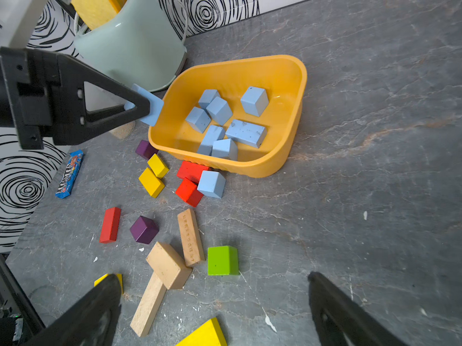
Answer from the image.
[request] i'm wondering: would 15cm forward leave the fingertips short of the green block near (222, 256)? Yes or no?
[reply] No.
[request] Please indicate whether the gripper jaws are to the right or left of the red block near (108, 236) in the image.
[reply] Right.
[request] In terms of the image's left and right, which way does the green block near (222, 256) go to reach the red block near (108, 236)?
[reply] Left.
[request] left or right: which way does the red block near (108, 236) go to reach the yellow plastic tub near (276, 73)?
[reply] Right.
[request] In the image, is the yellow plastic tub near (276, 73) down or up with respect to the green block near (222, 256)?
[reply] Up.
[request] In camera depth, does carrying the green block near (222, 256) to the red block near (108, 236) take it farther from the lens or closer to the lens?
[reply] Farther.
